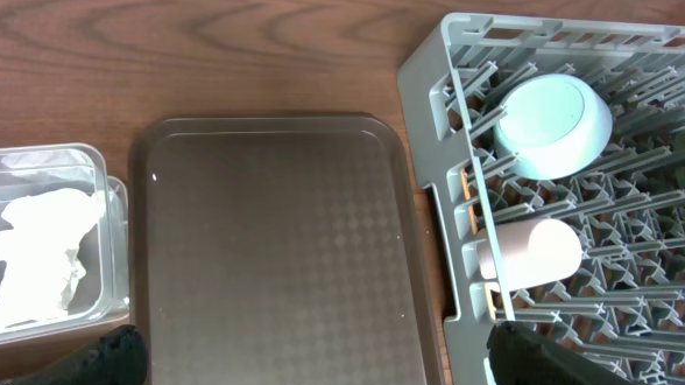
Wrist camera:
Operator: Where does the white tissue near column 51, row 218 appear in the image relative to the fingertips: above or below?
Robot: above
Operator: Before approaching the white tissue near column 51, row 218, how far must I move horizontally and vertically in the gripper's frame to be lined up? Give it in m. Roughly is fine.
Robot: left: 0.23, down: 0.08
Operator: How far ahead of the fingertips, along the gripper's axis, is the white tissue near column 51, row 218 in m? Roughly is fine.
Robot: 0.22
